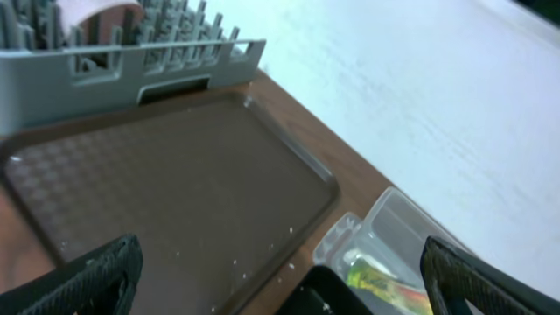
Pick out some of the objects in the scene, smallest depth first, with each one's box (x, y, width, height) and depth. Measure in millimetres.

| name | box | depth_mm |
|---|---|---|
| gray dish rack | [0, 0, 266, 136] | 303 |
| black plastic object | [276, 266, 96, 49] | 350 |
| yellow green packet | [346, 259, 86, 56] | 377 |
| clear plastic container | [314, 187, 151, 127] | 385 |
| brown plastic tray | [0, 93, 339, 221] | 387 |

